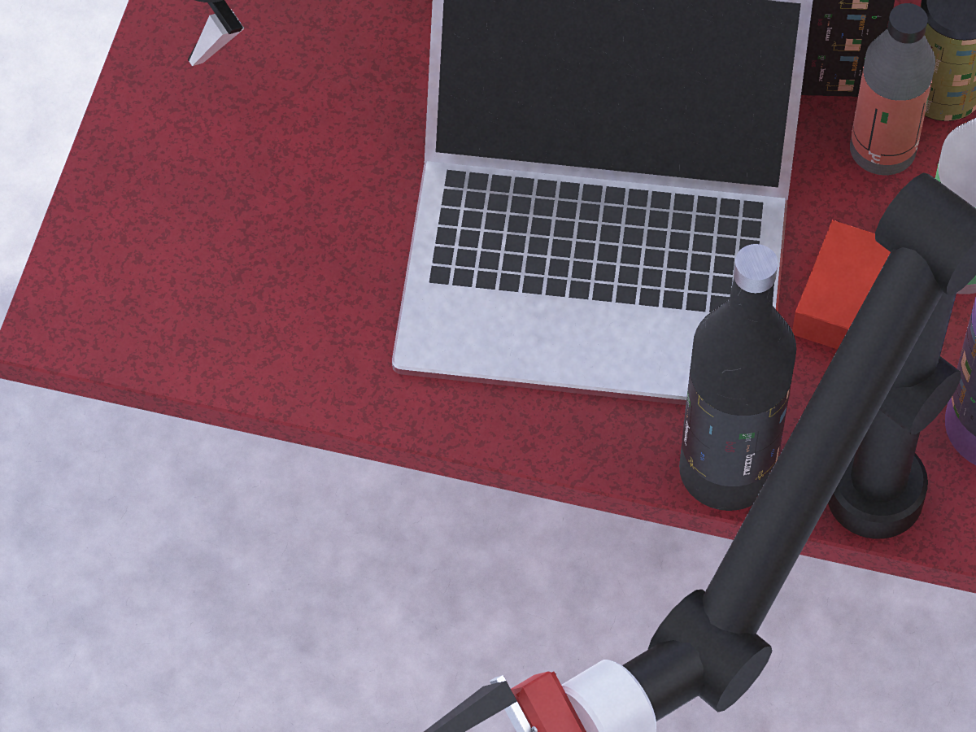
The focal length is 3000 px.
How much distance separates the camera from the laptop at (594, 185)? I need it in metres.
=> It's roughly 2.48 meters from the lens.
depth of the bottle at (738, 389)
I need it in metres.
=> About 2.18 meters.
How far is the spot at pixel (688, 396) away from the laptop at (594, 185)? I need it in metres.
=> That's roughly 0.29 meters.
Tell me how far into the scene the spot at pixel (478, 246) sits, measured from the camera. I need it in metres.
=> 2.45 meters or so.
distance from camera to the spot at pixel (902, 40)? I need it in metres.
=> It's about 2.37 meters away.
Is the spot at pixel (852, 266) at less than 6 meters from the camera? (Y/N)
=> Y
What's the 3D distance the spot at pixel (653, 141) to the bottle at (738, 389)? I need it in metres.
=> Approximately 0.35 meters.
